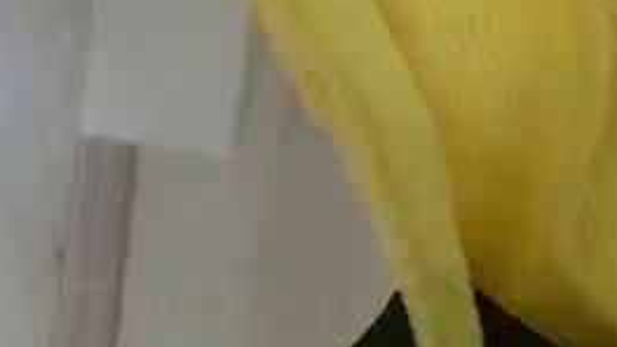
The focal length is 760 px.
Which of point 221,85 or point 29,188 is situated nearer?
point 221,85

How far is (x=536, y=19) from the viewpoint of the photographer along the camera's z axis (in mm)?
116

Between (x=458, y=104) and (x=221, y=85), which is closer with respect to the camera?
(x=458, y=104)

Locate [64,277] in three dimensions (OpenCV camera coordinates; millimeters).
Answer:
(-59, 26, 189)

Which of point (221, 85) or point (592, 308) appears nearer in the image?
point (592, 308)

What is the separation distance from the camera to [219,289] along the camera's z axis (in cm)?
16.4

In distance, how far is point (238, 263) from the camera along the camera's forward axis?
0.16m

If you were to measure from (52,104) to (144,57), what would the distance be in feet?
0.10

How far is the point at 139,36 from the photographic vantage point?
0.18 metres

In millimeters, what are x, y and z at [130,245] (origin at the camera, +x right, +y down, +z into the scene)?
(-40, 17, 179)

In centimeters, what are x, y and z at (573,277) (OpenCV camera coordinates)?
(4.0, 1.6, 11.1)

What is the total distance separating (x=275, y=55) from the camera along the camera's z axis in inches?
6.28

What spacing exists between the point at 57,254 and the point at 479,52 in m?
0.12

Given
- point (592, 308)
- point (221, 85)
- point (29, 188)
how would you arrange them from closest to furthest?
point (592, 308), point (221, 85), point (29, 188)

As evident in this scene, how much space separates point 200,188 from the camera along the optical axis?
16.9 cm

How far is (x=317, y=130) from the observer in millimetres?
153

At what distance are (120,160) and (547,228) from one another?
4.16 inches

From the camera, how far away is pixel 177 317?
17.0cm

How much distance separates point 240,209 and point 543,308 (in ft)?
0.24

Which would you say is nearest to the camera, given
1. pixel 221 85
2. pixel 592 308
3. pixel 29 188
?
pixel 592 308

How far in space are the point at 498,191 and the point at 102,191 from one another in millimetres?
104

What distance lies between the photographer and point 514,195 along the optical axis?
11.4cm
